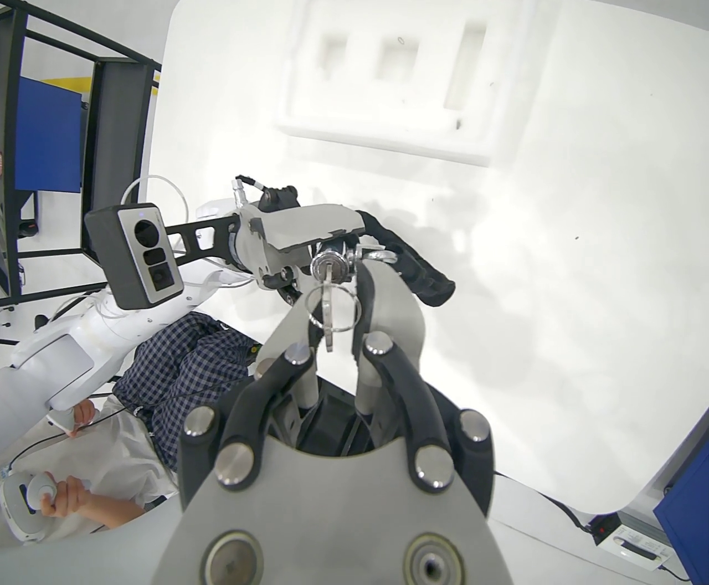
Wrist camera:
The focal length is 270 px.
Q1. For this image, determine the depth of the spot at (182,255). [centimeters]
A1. 24 centimeters

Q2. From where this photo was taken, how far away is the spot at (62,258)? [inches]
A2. 75 inches

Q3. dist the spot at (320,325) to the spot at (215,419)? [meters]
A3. 0.05 meters

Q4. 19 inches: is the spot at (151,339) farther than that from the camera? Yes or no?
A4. Yes

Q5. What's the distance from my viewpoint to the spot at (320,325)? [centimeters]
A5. 10 centimeters

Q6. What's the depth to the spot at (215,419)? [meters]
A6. 0.07 meters

